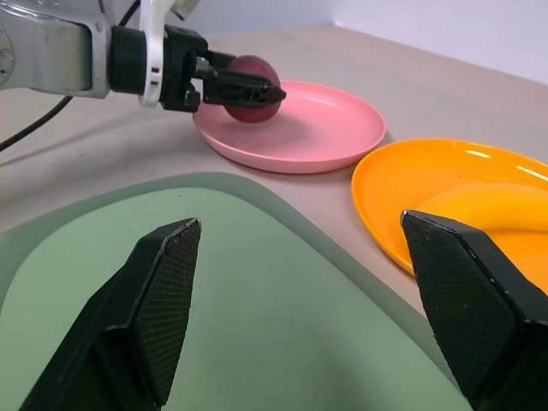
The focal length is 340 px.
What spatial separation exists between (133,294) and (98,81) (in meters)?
0.23

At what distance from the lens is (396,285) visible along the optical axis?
20.5cm

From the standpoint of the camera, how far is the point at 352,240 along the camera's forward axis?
9.29 inches

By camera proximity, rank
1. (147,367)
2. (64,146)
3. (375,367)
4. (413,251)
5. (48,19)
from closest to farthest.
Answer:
(147,367)
(413,251)
(375,367)
(48,19)
(64,146)

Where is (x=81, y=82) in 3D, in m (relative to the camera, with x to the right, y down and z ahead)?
(-0.132, -0.086, 0.235)

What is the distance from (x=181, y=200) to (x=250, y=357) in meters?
0.14

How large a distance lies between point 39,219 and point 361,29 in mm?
792

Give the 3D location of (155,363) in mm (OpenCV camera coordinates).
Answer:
(-22, 31, 66)

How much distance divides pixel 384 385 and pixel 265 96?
236 mm

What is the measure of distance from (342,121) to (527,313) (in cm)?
34.3

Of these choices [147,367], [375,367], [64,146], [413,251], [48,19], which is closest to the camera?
[147,367]

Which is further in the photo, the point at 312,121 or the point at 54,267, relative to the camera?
the point at 312,121

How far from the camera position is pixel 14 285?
187 millimetres

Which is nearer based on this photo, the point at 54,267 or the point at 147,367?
the point at 147,367

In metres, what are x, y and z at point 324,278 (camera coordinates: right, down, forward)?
(0.033, 0.045, 0.206)

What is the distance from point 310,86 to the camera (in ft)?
1.38

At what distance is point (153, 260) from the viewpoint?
71 millimetres

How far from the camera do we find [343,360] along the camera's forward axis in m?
0.17

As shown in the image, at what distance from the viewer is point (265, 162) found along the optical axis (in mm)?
289

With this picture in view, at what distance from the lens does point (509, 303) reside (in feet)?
0.20

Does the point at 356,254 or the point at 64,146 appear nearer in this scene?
the point at 356,254

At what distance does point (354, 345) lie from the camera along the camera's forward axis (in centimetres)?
17.2

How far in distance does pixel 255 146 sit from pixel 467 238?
27.1 cm
